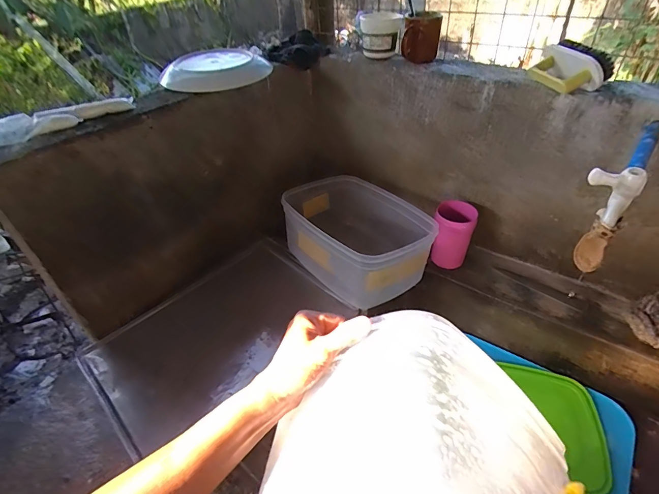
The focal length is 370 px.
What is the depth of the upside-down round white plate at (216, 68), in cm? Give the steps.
Edge pixels: (160, 78), (272, 64)
True size ≈ 24.9 cm
Size in pixels = √((272 - 160)² + (78 - 64)²) = 113 px
Depth = focal length × true size / size in pixels = 370 × 24.9 / 113 = 81.5 cm
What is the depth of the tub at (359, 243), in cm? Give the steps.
Edge pixels: (286, 232), (438, 232)
True size ≈ 34.8 cm
Size in pixels = 438 - 286 = 152 px
Depth = focal length × true size / size in pixels = 370 × 34.8 / 152 = 84.7 cm
